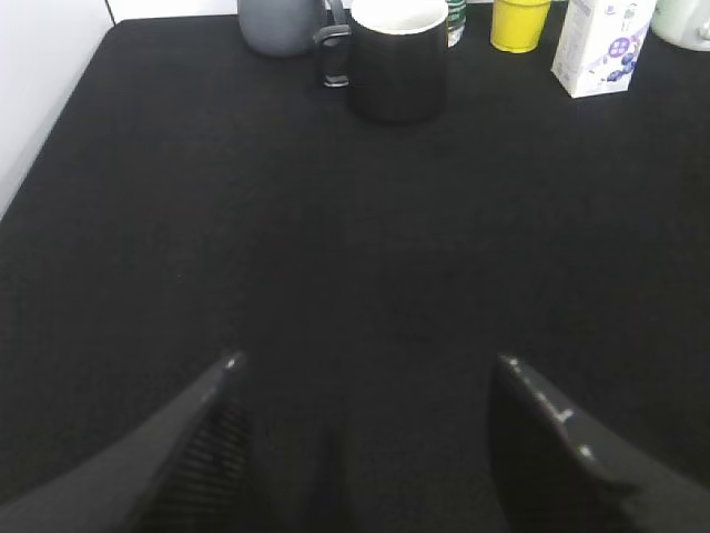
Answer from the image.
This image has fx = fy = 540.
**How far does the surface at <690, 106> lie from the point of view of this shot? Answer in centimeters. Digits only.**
48.8

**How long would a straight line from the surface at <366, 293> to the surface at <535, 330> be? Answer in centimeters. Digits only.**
10.7

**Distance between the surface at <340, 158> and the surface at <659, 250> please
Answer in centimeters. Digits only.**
24.5

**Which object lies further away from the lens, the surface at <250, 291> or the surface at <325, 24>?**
surface at <325, 24>

